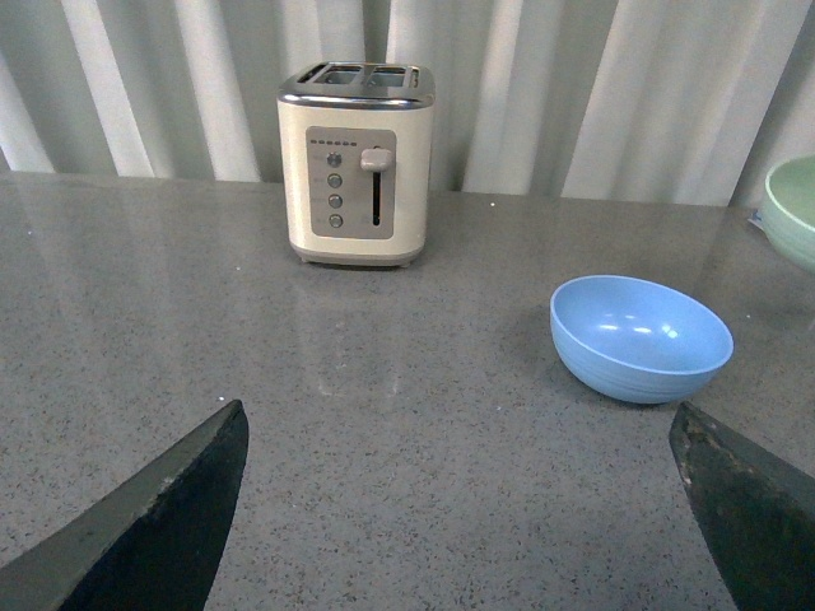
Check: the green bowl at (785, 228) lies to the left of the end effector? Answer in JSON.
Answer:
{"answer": false}
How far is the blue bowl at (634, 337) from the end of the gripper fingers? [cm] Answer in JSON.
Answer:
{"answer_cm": 38.5}
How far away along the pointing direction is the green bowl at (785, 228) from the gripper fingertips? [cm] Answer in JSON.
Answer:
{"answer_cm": 26.1}
